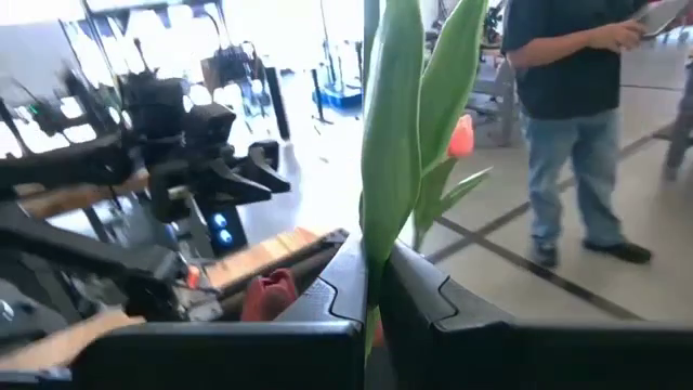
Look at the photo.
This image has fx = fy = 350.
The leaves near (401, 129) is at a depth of 0.08 m.
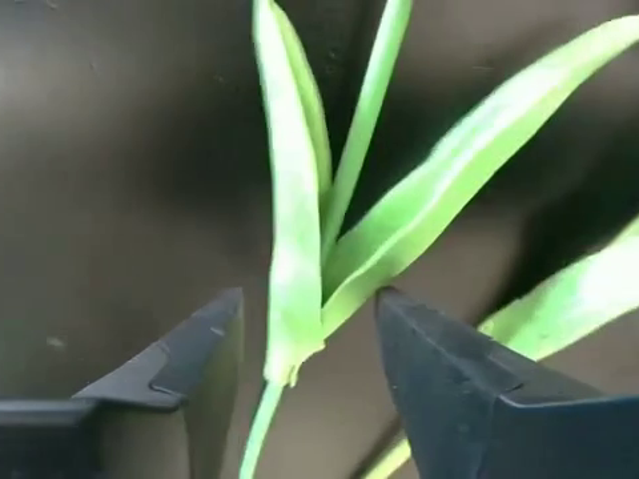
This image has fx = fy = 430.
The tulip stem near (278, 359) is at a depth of 0.10 m.
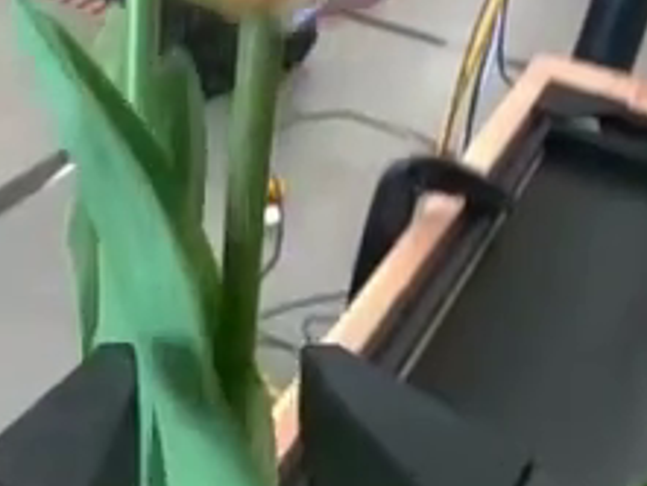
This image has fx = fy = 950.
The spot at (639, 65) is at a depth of 3.06 m.
